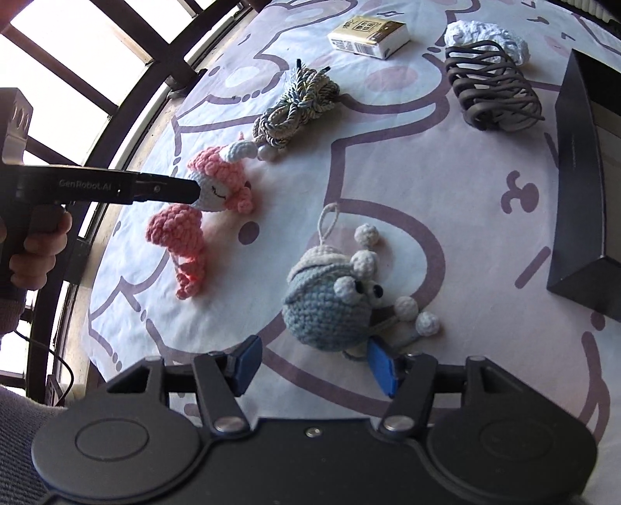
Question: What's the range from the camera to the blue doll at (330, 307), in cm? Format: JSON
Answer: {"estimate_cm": 12.6}

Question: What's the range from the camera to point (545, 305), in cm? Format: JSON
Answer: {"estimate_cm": 13.7}

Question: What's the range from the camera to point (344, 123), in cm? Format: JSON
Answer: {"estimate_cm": 22.5}

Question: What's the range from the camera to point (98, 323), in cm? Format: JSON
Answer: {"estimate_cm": 30.0}

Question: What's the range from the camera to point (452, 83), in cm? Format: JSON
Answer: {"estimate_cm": 16.8}

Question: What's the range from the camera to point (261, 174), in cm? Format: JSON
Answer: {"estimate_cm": 24.3}

